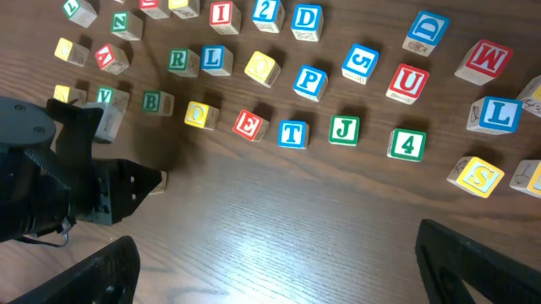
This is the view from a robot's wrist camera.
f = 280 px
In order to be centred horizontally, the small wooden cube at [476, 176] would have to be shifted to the left.
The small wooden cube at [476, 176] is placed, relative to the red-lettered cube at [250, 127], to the right in this shot.
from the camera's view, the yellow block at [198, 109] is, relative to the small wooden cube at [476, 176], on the left.
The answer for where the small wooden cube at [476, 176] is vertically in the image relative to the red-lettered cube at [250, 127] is down.
